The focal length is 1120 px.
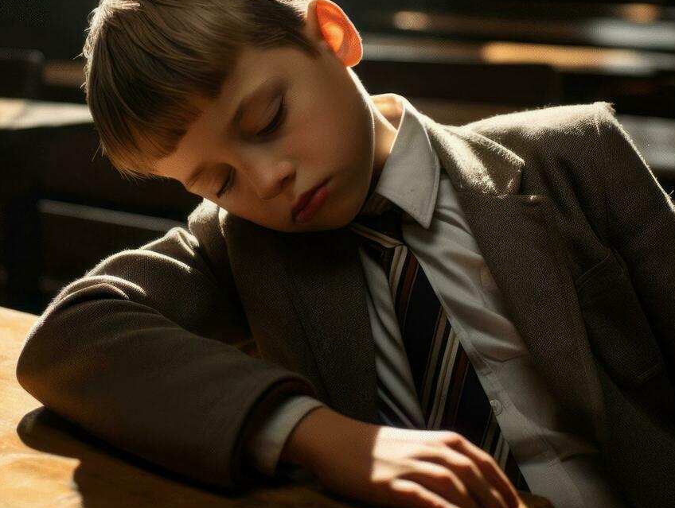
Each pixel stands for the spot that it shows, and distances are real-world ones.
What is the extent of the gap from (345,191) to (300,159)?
0.22ft

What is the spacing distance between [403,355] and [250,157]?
0.28m

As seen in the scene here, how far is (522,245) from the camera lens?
3.63ft

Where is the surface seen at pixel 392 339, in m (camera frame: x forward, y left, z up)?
(1.18, -0.06, -0.09)

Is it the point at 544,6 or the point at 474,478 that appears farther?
the point at 544,6

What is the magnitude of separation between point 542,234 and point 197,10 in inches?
15.9

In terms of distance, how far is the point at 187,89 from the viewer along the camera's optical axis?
1.04 meters

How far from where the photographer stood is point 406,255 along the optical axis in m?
1.17

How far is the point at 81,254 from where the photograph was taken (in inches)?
120

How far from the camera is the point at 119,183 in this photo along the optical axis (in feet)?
10.7

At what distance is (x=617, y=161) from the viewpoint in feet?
3.86

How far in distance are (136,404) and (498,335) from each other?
40 centimetres

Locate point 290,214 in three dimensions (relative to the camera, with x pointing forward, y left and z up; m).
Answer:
(1.08, 0.04, 0.04)

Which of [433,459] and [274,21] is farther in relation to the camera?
[274,21]

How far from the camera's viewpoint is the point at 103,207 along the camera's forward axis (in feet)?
11.4

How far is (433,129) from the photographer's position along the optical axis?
1213 mm

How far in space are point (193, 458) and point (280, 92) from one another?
376mm

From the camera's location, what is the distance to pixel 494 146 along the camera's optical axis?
1190 mm

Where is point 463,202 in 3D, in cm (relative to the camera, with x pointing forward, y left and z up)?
(115, -13, 5)

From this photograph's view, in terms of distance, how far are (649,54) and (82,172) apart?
7.88 ft

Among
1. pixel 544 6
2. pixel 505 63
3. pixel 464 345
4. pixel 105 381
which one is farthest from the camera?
pixel 544 6

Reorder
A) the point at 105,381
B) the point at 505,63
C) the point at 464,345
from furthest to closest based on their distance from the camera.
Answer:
the point at 505,63 > the point at 464,345 > the point at 105,381

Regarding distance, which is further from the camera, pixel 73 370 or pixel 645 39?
pixel 645 39
